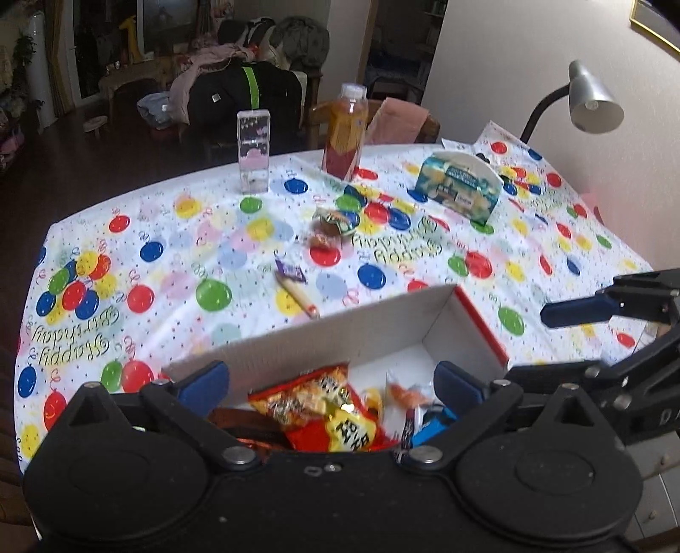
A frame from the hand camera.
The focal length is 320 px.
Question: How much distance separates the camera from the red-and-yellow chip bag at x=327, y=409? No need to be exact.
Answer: 23 cm.

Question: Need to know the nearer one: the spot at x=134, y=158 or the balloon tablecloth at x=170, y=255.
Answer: The balloon tablecloth at x=170, y=255.

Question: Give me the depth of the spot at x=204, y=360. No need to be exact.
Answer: 22 cm.

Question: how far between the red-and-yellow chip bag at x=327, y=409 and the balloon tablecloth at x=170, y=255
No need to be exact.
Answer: 33 cm.

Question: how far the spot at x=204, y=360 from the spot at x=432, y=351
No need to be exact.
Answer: 26 cm.

